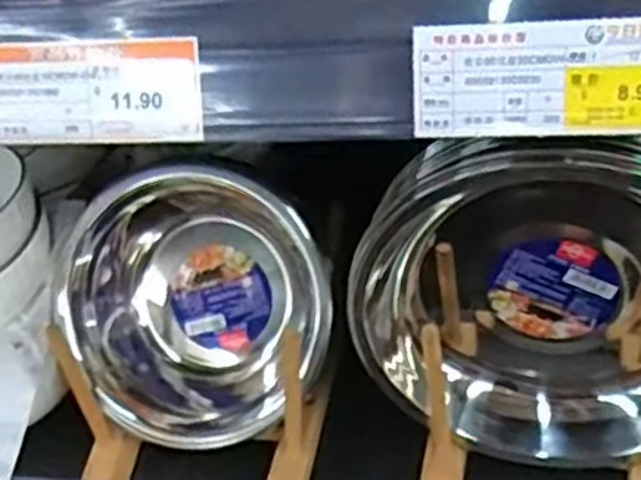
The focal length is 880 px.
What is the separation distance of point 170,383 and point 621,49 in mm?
328

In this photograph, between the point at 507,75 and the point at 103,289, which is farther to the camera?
the point at 103,289

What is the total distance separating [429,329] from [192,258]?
0.173 meters

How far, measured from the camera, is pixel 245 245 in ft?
1.751

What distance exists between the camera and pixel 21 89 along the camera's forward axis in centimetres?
33.5

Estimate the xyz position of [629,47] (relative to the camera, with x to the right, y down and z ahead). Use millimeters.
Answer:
(103, -64, 289)

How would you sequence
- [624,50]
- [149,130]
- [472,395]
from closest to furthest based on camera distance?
[624,50] < [149,130] < [472,395]

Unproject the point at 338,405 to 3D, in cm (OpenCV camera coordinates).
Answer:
(1.1, 10.4, 55.0)

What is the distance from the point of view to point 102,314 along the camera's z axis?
0.513m

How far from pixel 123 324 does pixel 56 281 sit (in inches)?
1.80

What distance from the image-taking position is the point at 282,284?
53.1 cm

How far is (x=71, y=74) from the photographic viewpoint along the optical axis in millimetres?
329

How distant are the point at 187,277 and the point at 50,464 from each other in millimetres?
144

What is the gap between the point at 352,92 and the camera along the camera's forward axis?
1.047 feet

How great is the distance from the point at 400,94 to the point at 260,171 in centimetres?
37.4

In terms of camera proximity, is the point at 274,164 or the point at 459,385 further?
the point at 274,164

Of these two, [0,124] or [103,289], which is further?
[103,289]

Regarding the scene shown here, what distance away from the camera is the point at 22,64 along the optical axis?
13.09 inches

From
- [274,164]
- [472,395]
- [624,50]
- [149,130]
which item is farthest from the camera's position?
[274,164]

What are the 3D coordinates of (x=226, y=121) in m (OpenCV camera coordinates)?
(-0.035, -0.044, 0.324)

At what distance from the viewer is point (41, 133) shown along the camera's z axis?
0.335 m

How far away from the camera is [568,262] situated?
1.406 ft

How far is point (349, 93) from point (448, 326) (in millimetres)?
235
